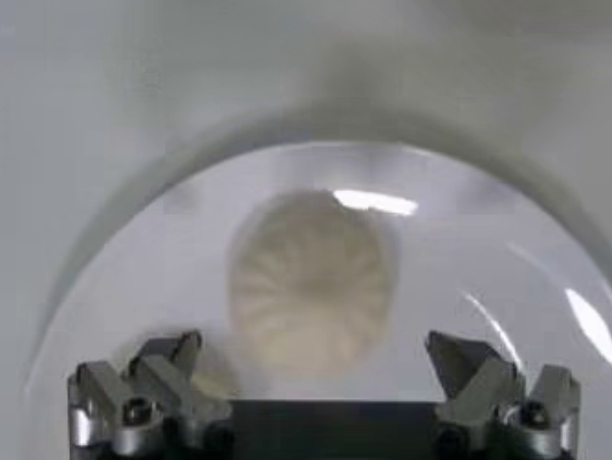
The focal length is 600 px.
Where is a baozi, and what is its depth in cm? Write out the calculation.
Pixel: (314, 283)
Edge pixels: (312, 191), (312, 378)
Apparent size = 378 - 191 = 187 px
Actual size ≈ 9.7 cm
Distance = focal length × actual size / apparent size = 600 × 9.7 / 187 = 31.1 cm
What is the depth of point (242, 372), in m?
0.312
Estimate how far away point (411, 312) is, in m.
0.315
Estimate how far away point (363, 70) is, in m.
0.329
